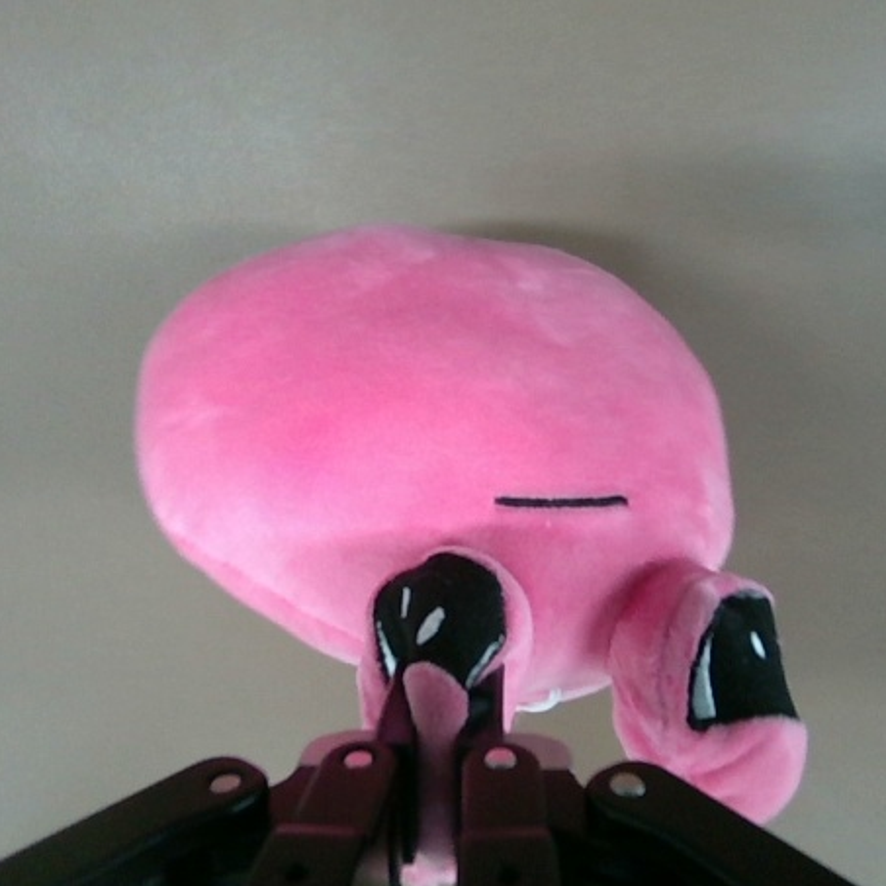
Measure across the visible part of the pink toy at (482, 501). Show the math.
Real size ≈ 15.7 cm
Endpoints: (138, 435), (726, 548)
Size in the image = √((726 - 138)² + (548 - 435)²) = 599 px
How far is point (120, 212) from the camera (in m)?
0.338
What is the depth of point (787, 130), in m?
0.323
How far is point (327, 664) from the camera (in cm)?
42.0
